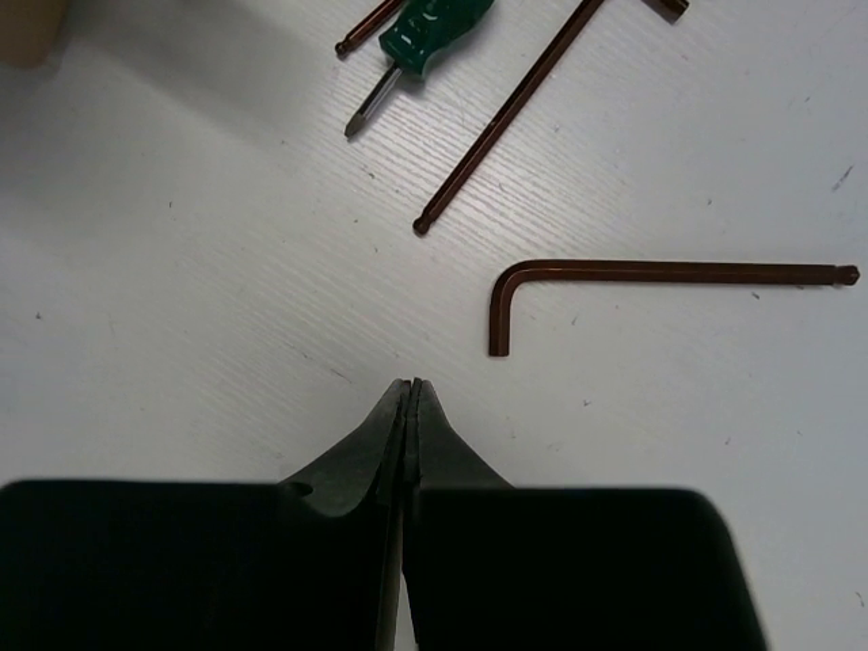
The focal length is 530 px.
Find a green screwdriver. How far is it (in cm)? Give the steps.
Position in the image: (426, 26)
Opposite edges: (386, 32), (422, 71)
Apparent span = sqrt((422 - 386)^2 + (71 - 32)^2) = 53 px
Actual span: about 2.2 cm
Depth = focal length * actual span / apparent span = 530 * 2.2 / 53 = 22.0 cm
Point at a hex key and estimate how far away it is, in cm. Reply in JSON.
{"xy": [535, 270], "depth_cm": 25.3}
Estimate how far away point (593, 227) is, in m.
0.256
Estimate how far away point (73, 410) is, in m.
0.264
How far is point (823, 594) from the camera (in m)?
0.274
